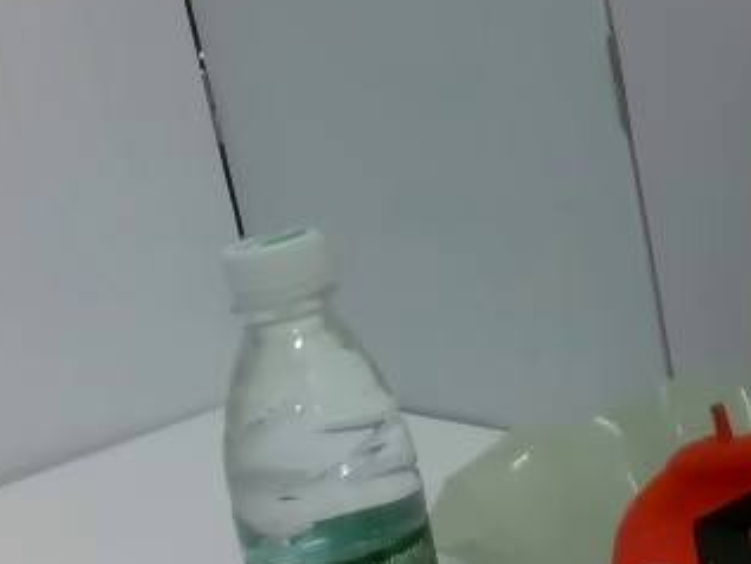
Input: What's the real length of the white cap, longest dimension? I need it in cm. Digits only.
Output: 3
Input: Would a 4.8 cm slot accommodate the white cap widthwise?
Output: yes
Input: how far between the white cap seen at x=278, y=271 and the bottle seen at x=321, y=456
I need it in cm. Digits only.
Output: 6
